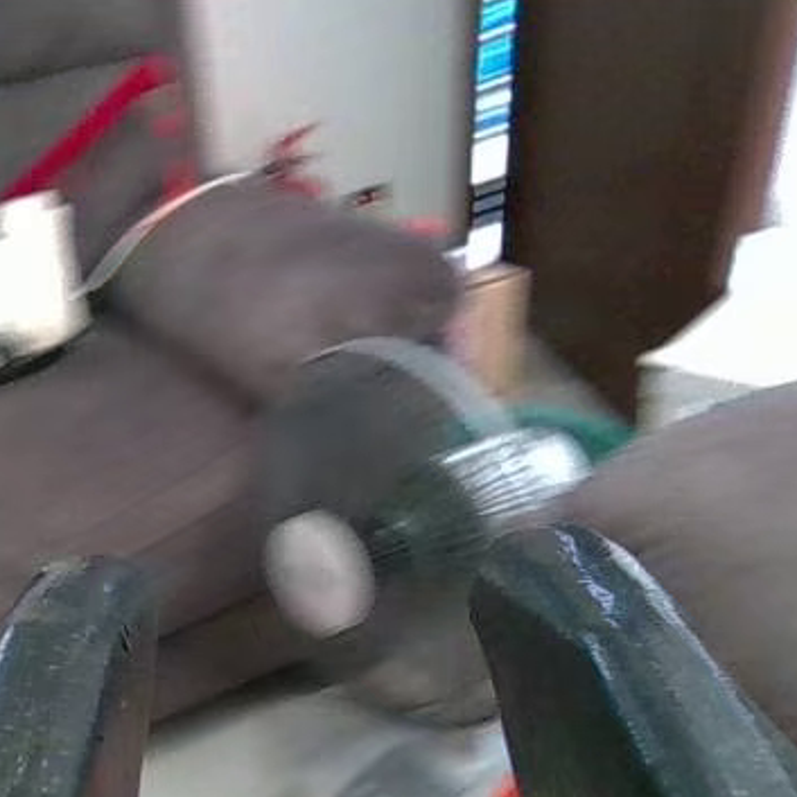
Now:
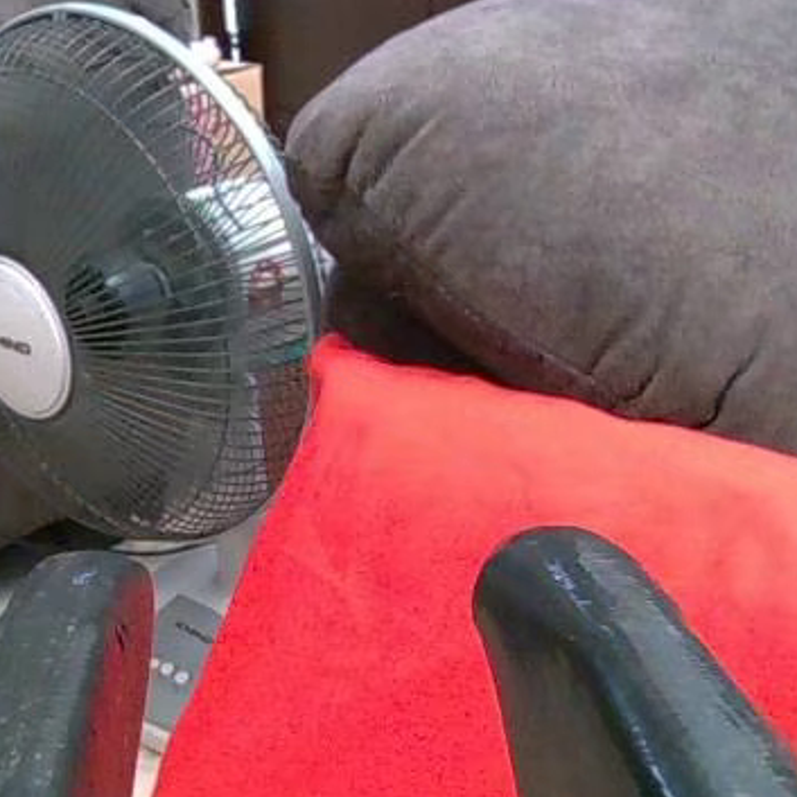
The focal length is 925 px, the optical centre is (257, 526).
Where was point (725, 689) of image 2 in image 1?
on the gripper
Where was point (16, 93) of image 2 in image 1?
[345, 397]
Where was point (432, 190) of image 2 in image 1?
hidden
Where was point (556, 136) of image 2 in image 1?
[743, 583]
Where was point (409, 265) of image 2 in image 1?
hidden
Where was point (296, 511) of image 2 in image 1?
hidden
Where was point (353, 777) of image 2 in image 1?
out of view
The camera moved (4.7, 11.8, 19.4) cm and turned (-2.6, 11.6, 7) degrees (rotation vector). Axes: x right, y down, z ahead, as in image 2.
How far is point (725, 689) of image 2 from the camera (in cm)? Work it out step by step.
In image 1: it moves with the camera, so can't triangulate
Estimated depth ≈ 7.0 cm
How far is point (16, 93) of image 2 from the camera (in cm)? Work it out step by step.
In image 1: (345, 397)
Lens distortion: small
With the camera's turn undone = (345, 397) rotated by (2.6, -11.6, -7) degrees = (138, 355)
Shift in y = 355 - 93 = 262 px
Pixels from centre = 355 - 526 = -171 px
Depth = (focal length * move down - pixels from centre * move ahead) / shift = (925 * 11.8 - (-171) * 19.4) / 262 = (10915 - (-3317.4)) / 262 = 14232.4 / 262 = 54.3 cm
